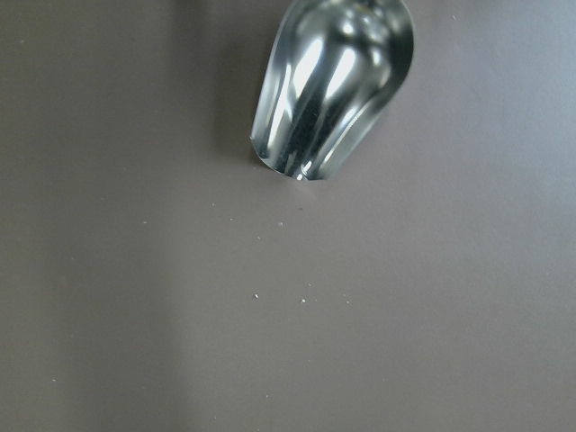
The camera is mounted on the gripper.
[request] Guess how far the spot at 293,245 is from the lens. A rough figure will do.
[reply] Close to 34 cm.
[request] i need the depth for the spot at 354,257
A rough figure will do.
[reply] Its depth is about 35 cm.
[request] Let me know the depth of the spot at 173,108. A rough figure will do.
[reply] I'd say 32 cm.
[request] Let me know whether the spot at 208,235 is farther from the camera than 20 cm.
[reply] yes
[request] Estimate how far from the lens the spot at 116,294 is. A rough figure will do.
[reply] Roughly 33 cm from the viewpoint.
